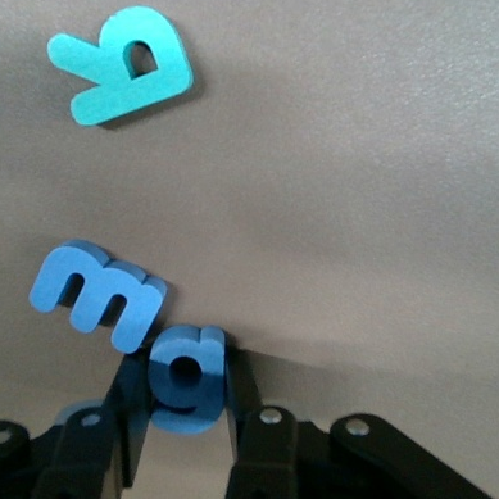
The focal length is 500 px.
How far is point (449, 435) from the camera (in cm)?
15.5
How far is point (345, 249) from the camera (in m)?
0.145
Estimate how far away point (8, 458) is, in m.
0.104
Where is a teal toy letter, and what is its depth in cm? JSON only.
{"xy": [121, 91], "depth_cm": 13.3}
